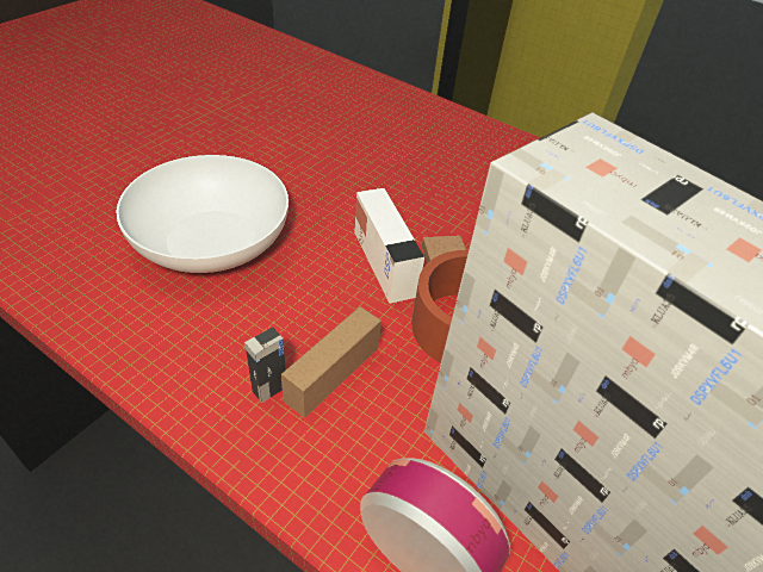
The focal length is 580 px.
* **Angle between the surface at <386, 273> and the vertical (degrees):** 0
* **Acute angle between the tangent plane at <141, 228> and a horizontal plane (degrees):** 47
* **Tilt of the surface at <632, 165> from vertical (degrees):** 90
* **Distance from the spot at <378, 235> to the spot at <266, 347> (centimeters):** 15.7
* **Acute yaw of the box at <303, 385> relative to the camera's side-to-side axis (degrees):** 51
